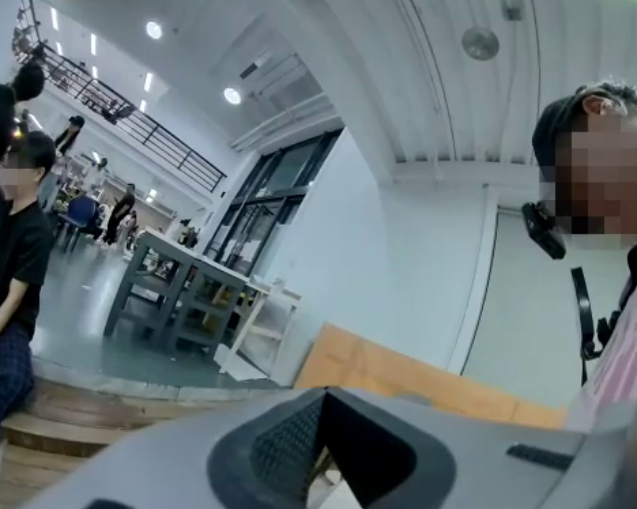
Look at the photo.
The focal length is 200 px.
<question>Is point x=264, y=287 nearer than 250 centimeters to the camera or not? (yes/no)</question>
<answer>Yes.</answer>
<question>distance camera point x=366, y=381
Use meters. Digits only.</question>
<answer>1.12</answer>
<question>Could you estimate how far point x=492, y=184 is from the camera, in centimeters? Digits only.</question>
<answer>133</answer>
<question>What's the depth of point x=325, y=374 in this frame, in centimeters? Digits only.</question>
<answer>127</answer>
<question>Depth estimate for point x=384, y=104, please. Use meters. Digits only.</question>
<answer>1.38</answer>
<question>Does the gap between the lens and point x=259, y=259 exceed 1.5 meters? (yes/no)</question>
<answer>Yes.</answer>
